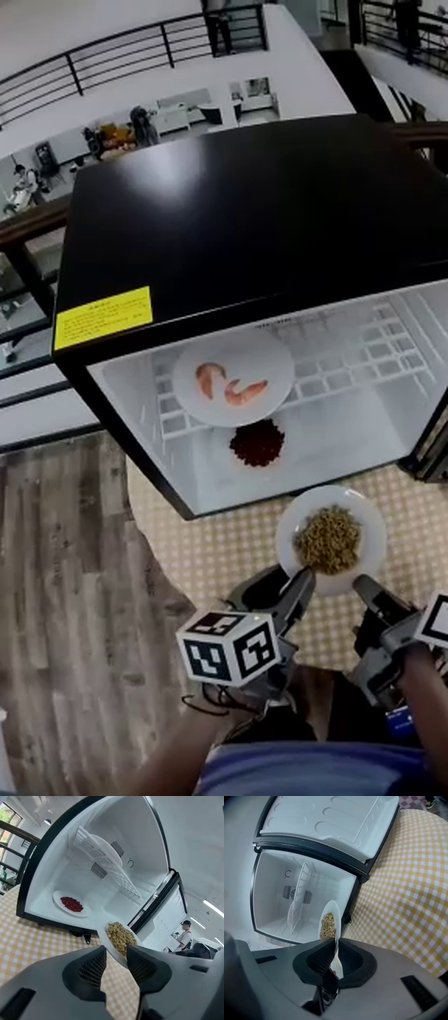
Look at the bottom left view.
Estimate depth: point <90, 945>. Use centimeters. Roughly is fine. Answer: It's about 25 cm away.
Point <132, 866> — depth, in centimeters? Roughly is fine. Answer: Looks like 42 cm.
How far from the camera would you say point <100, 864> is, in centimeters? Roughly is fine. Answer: Around 31 cm.
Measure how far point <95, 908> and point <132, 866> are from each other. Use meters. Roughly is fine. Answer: Somewhere around 0.35 m.
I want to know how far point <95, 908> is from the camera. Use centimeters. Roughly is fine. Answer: 45 cm.
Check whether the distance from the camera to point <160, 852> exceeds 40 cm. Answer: no
